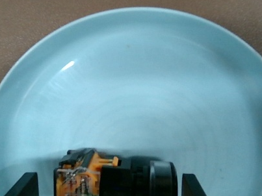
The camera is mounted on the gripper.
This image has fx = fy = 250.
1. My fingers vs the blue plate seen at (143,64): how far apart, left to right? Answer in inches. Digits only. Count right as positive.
0.8
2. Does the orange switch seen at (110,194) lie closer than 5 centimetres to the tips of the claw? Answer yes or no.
Yes
